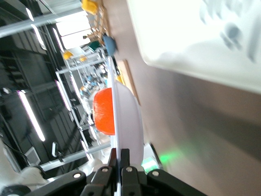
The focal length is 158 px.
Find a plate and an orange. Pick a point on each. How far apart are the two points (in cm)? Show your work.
Plate: at (129, 122), depth ≈ 16.2 cm
Orange: at (103, 110), depth ≈ 21.0 cm
Difference across the image ≈ 3.6 cm
Depth difference = 21.0 − 16.2 = 4.8 cm
Distance = √(difference across the image² + depth difference²) = √(3.6² + 4.8²) = 6.0 cm
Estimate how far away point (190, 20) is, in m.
0.178
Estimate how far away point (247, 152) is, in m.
0.162
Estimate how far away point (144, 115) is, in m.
0.776
